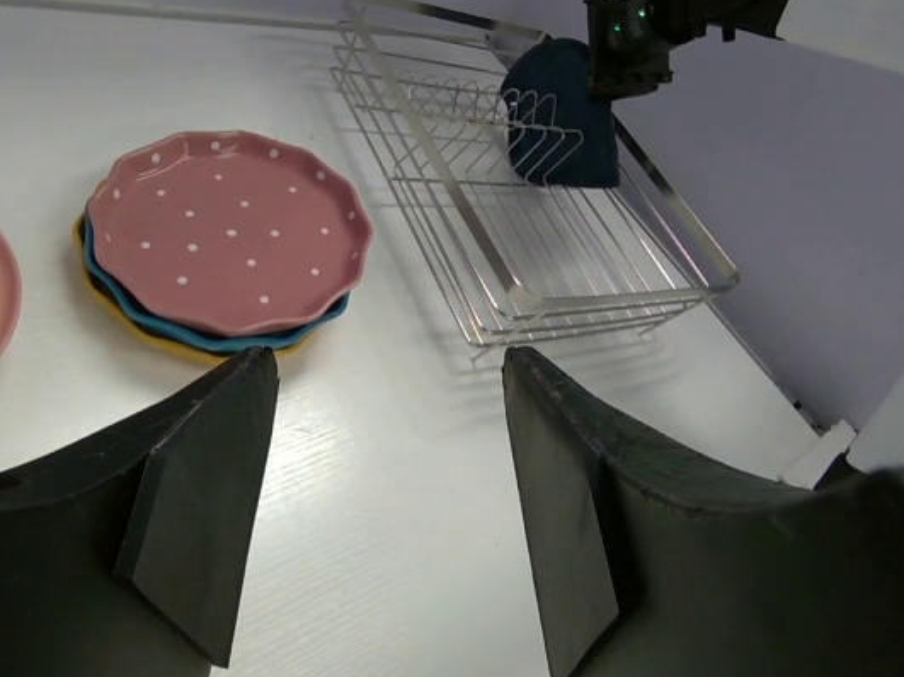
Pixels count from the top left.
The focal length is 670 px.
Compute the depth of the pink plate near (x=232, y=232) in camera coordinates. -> 48.1 cm
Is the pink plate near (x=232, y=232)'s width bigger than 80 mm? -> Yes
